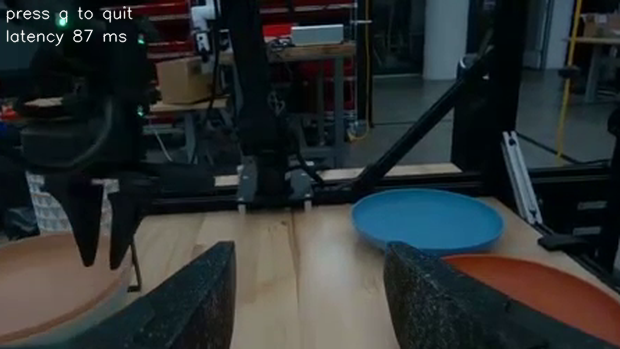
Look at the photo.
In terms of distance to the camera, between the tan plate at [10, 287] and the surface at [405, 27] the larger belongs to the surface at [405, 27].
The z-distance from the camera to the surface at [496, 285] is 49.5 centimetres.
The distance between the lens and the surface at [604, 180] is 75.5 centimetres.
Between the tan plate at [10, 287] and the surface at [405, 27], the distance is 501.4 centimetres.
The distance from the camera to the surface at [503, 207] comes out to 71.7 centimetres.
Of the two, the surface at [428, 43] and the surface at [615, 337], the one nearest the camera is the surface at [615, 337].
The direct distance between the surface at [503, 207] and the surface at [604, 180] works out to 18.2 centimetres.
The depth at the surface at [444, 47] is 497.8 centimetres.
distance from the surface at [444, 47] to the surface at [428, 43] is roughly 16.8 centimetres
